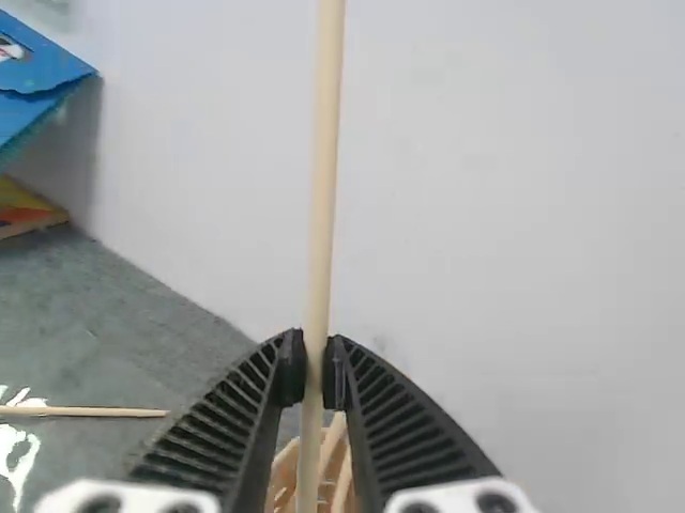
Of point (x=51, y=290) and point (x=367, y=32), which is a longer way from the camera?
=> point (x=51, y=290)
Of point (x=74, y=234) and point (x=439, y=107), which is a longer way from the camera?
=> point (x=74, y=234)
Of point (x=539, y=388) and point (x=666, y=342), which is a longer way from the camera?
=> point (x=539, y=388)
Please report the distance between the lens and point (x=434, y=148). Measure in metres.
=> 0.341
Between point (x=666, y=342) and point (x=539, y=388), how far is it (metres)?
=> 0.092
